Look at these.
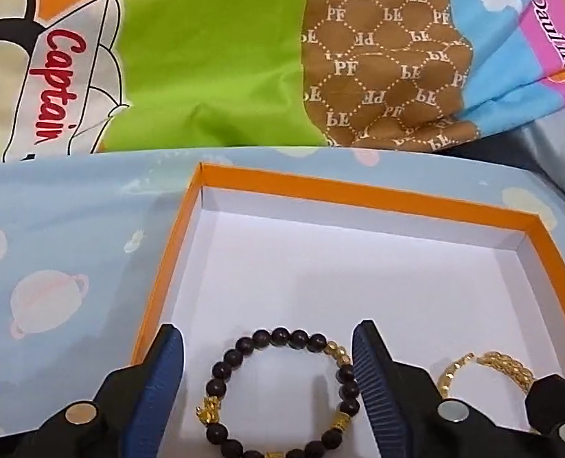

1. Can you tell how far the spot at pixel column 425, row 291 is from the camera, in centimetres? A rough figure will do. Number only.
21
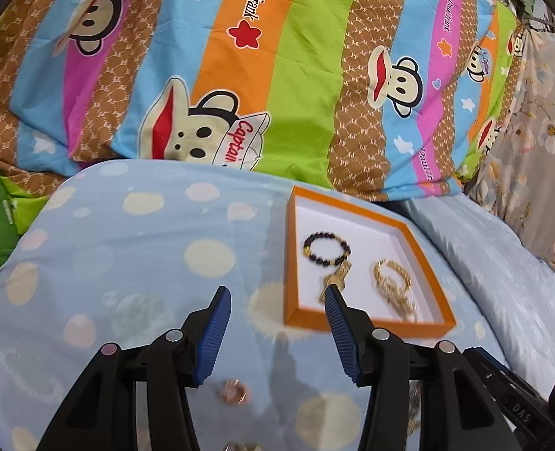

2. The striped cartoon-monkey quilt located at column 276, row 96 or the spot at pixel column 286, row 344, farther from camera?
striped cartoon-monkey quilt located at column 276, row 96
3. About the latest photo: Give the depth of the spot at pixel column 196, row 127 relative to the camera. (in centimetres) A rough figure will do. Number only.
34
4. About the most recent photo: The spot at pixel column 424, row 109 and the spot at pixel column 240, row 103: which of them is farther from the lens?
spot at pixel column 424, row 109
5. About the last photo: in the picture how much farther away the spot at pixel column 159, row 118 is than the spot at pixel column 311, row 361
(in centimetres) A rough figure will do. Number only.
15
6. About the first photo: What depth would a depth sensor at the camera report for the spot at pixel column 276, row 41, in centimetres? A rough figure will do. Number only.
29
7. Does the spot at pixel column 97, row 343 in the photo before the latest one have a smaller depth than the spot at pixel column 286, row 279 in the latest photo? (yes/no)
Yes
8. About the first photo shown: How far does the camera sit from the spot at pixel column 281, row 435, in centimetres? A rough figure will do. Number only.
15
